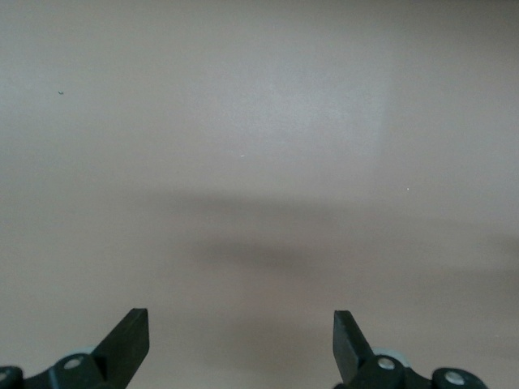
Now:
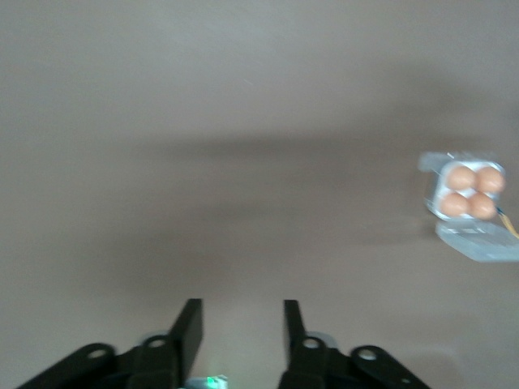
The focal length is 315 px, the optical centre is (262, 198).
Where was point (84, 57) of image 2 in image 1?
[275, 153]
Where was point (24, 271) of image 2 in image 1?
[168, 325]
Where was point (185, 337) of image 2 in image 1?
on the gripper
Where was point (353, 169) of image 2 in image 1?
[494, 277]
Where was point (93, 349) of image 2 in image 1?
on the gripper
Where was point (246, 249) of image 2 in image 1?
[375, 339]
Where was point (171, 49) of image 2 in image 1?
[347, 153]
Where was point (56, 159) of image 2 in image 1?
[227, 230]
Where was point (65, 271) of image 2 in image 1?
[202, 332]
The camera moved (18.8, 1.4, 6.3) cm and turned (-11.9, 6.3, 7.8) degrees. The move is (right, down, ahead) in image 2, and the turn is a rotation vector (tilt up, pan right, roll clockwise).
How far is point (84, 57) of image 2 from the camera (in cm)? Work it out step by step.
In image 1: (275, 153)
Lens distortion: small
Without the rotation = (275, 153) rotated by (11.9, -6.3, -7.8) degrees = (229, 84)
Disparity in x = 229 - 84 = 145 px
Pixels from centre = 229 - 262 = -33 px
Depth = (focal length × move right - pixels from centre × move ahead) / disparity = (315 × 18.8 - (-33) × 6.3) / 145 = (5922 - (-207.9)) / 145 = 6129.9 / 145 = 42.3 cm
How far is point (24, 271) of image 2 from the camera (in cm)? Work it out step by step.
In image 1: (168, 325)
Lens distortion: small
Without the rotation = (168, 325) rotated by (11.9, -6.3, -7.8) degrees = (150, 270)
Disparity in x = 150 - 24 = 126 px
Pixels from centre = 150 - 262 = -112 px
Depth = (focal length × move right - pixels from centre × move ahead) / disparity = (315 × 18.8 - (-112) × 6.3) / 126 = (5922 - (-705.6)) / 126 = 6627.6 / 126 = 52.6 cm
